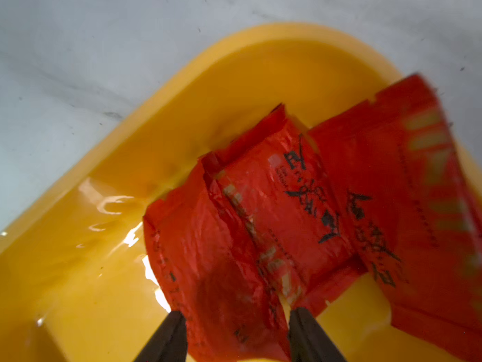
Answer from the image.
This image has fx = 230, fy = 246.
The TCP reaches the glossy yellow plastic tray at (36, 327) after a tool-frame translation of 0.12 metres to the left, 0.05 metres down and 0.03 metres forward.
